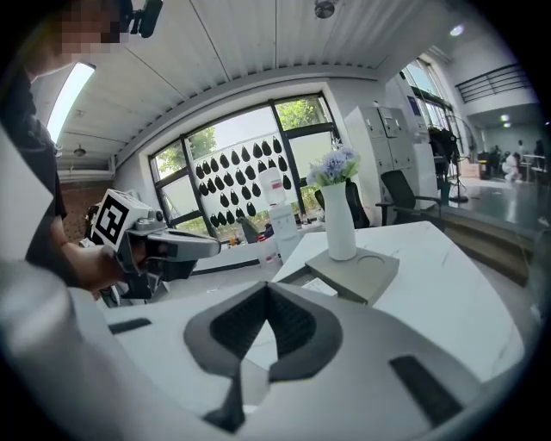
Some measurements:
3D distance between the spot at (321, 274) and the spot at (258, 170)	2.01 metres
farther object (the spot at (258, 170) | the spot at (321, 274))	the spot at (258, 170)
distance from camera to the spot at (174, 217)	2.31 metres
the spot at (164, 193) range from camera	2.20 metres
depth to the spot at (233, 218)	2.28 metres
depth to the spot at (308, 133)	1.90 metres
